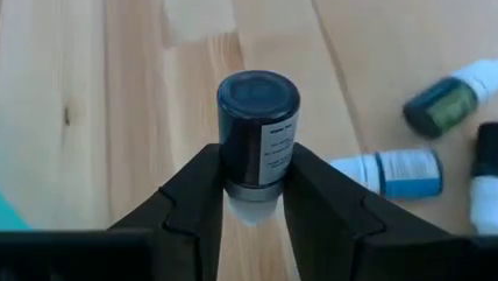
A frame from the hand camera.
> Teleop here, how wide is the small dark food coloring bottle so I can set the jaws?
about 17 mm
